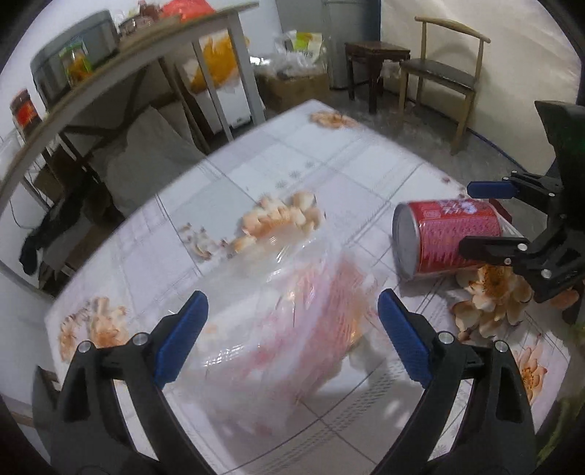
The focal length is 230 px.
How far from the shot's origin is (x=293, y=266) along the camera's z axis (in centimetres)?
20.7

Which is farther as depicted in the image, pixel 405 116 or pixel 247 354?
pixel 405 116

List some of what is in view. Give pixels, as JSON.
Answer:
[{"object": "clear plastic bag", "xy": [292, 329]}]

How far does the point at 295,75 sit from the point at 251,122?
17.30 inches

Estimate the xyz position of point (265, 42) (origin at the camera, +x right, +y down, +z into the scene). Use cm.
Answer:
(-23.8, -161.6, 138.7)

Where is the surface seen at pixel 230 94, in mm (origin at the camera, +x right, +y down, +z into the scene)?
(-391, -860, 1162)

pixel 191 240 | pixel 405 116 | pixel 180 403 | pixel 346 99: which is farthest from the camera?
pixel 346 99

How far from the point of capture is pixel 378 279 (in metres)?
0.188

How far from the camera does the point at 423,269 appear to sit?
0.462ft

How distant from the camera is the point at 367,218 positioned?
0.225 metres

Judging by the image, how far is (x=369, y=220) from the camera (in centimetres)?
22.4

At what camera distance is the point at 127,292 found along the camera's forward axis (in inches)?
8.73

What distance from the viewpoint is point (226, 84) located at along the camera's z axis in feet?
3.709

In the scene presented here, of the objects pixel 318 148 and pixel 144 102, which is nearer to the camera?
pixel 318 148

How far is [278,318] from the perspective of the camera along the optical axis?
18.0 cm

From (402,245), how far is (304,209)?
4.44 inches

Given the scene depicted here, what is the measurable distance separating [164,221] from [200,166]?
11.1 centimetres

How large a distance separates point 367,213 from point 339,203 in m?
0.033
